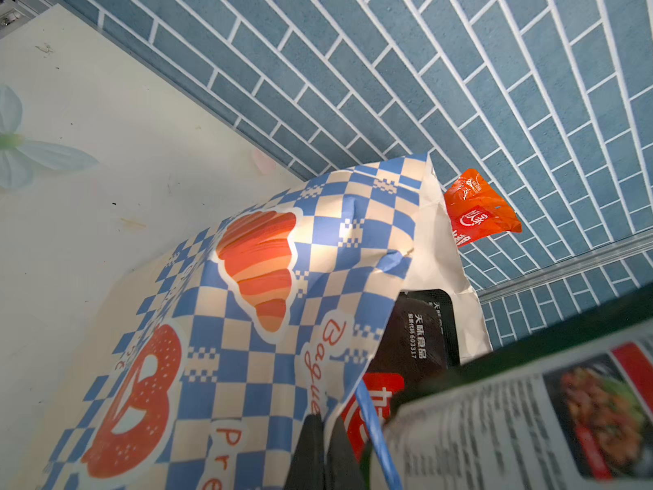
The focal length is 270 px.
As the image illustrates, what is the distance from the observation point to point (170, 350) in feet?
0.387

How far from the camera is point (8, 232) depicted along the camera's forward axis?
24.6 centimetres

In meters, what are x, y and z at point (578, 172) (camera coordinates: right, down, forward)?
(0.523, -0.141, 0.584)

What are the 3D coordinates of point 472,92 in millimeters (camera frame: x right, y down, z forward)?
(242, -236, 472)

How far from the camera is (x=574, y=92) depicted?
0.468m

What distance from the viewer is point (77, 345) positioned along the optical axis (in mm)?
242

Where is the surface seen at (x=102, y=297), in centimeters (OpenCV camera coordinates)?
(-22.4, 4.9, 27.0)

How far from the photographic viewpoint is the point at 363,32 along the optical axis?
0.413m

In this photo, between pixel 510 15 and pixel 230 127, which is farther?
pixel 230 127

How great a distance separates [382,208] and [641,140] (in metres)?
0.689

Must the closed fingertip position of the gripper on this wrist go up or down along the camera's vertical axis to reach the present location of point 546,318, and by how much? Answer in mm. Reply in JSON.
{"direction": "down", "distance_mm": 150}

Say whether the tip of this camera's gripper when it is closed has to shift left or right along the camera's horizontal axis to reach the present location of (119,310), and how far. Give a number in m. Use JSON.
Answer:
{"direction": "left", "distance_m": 0.204}

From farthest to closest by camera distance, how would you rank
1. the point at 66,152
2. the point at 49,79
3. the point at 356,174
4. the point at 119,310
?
the point at 49,79, the point at 66,152, the point at 119,310, the point at 356,174

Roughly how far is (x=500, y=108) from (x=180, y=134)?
1.739ft

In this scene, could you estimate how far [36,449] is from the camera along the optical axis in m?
0.200

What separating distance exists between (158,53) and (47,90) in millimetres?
175

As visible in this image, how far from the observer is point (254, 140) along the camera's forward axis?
54.4 centimetres

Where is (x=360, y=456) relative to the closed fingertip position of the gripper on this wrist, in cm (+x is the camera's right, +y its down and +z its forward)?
(1.8, 4.4, 4.1)

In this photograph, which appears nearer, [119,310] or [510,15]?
[119,310]

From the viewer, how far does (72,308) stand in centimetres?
25.1

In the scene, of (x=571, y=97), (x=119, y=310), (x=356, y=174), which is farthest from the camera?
(x=571, y=97)

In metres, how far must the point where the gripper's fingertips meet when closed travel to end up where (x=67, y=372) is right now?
0.268

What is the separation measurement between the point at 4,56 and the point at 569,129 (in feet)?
2.696

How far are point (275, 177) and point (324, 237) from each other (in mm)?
407

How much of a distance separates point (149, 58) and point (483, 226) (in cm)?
59.2

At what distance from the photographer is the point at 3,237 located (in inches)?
9.52

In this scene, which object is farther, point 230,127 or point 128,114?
point 230,127
